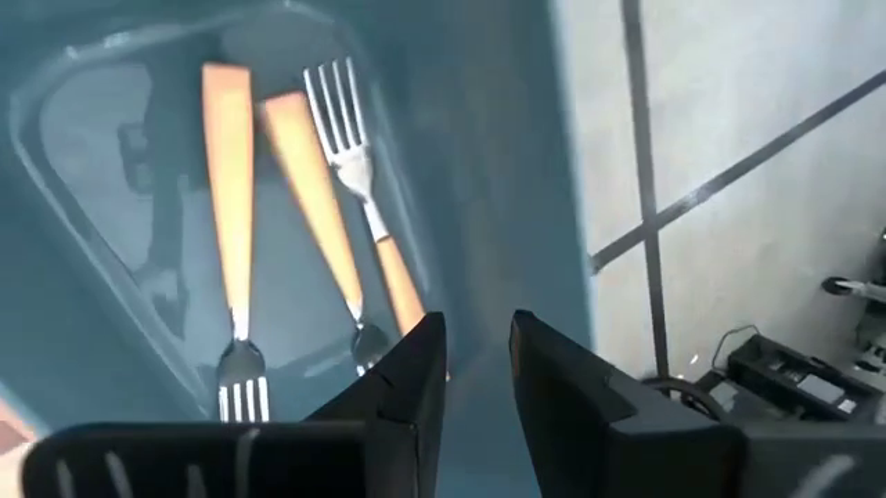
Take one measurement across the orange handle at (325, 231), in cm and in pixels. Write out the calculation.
Physical span ≈ 11.6 cm
Edge pixels: (281, 97), (351, 307)
Apparent span = √((351 − 281)² + (307 − 97)²) = 221 px
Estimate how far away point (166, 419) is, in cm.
21.3
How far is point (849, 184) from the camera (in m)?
2.306
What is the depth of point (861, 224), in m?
2.519
